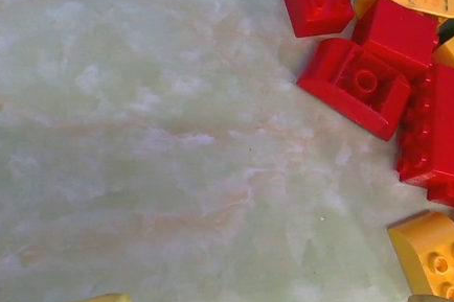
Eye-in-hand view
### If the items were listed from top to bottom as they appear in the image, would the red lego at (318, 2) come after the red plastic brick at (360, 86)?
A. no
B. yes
A

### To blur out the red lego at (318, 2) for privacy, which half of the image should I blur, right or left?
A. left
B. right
B

